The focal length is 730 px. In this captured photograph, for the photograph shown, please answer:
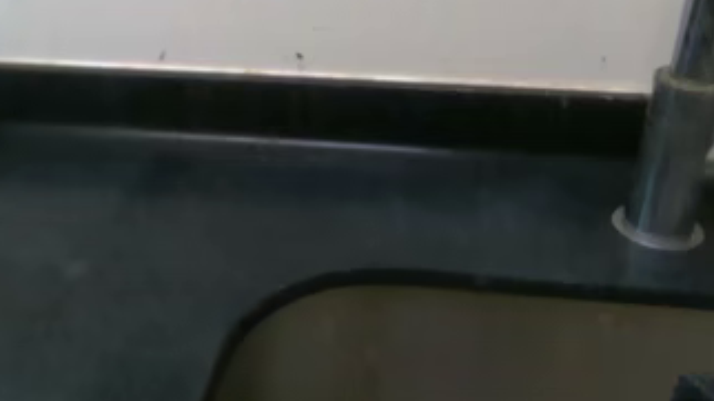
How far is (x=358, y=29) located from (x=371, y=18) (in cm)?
1.2

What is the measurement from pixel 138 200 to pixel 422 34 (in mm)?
214

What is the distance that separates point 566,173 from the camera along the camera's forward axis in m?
0.476

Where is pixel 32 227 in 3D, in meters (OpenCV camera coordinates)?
(-0.190, 0.016, 0.415)

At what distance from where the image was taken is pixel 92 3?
1.609ft

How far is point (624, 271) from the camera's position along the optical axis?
0.390 m

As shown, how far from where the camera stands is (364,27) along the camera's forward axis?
1.586ft

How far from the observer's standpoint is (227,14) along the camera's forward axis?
1.597 feet

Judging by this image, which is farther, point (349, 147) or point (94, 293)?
point (349, 147)

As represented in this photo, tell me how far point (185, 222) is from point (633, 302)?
0.246m

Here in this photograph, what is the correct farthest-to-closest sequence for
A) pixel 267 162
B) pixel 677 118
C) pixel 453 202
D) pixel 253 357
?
1. pixel 267 162
2. pixel 453 202
3. pixel 677 118
4. pixel 253 357

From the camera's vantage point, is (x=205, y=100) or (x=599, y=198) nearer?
(x=599, y=198)

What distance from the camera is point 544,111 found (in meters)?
0.483

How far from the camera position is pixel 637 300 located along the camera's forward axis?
0.380 metres

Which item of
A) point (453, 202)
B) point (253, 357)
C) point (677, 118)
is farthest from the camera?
point (453, 202)

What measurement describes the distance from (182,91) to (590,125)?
27.6 centimetres

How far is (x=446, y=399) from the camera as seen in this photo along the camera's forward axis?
392 mm

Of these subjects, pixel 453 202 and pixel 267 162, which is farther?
pixel 267 162

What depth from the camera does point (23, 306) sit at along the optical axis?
0.356 meters

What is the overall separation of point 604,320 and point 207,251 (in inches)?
8.27

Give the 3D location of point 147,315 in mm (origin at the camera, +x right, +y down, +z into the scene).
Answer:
(-102, 56, 353)

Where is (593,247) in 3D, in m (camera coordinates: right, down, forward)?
(0.128, 0.025, 0.407)

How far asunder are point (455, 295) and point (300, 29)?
0.704 feet
